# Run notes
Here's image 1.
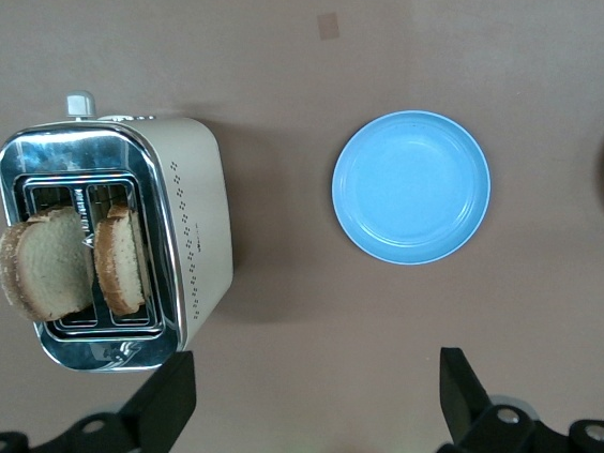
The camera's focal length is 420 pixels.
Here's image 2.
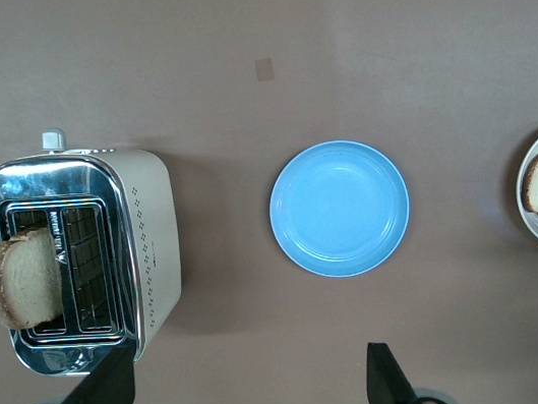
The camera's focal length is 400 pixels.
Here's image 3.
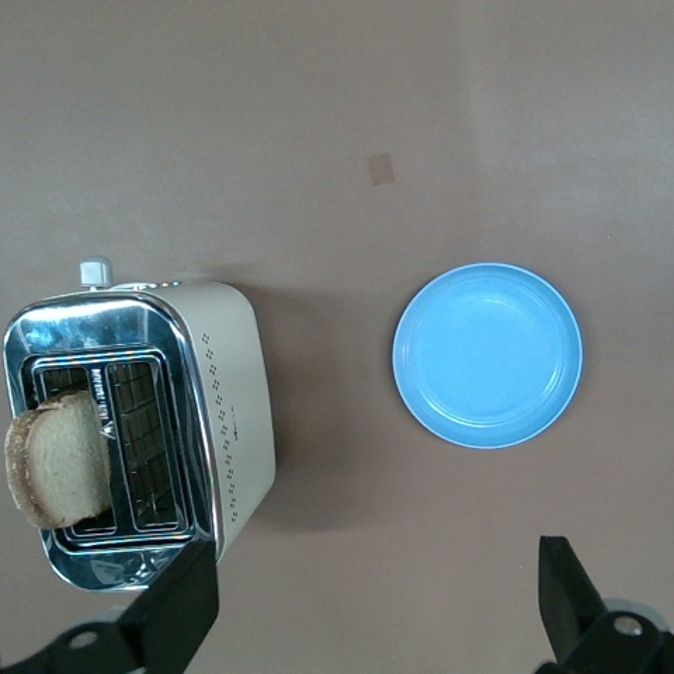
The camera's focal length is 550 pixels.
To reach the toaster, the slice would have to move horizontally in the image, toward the right.
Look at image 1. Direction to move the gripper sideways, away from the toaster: right.
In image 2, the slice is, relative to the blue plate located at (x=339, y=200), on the left.
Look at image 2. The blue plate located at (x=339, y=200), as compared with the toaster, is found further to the right in the image.
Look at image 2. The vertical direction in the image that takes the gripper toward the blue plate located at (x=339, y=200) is up.
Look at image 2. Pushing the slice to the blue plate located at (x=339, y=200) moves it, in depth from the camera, farther
